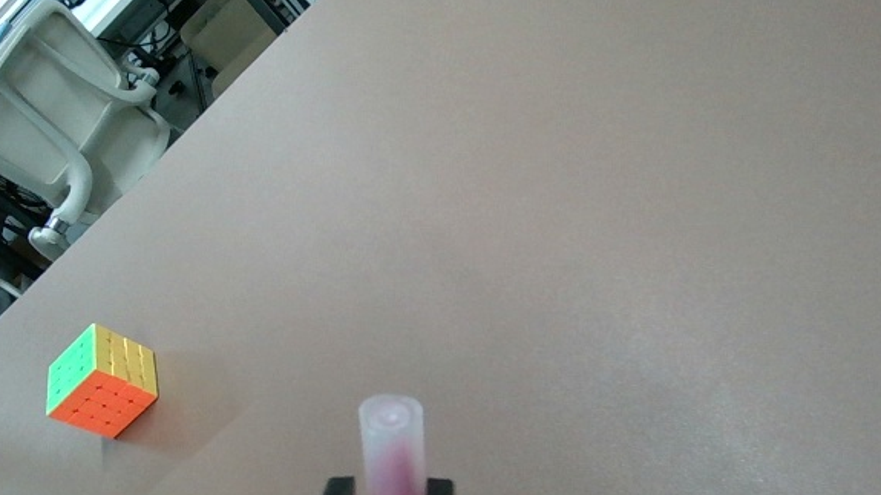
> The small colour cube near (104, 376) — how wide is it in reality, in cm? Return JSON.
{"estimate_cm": 8.4}
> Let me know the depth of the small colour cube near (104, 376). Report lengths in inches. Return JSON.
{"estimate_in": 18.3}
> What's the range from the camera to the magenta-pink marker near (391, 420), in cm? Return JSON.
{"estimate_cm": 14.2}
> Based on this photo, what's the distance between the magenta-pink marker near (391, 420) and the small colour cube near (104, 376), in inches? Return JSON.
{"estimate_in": 15.9}
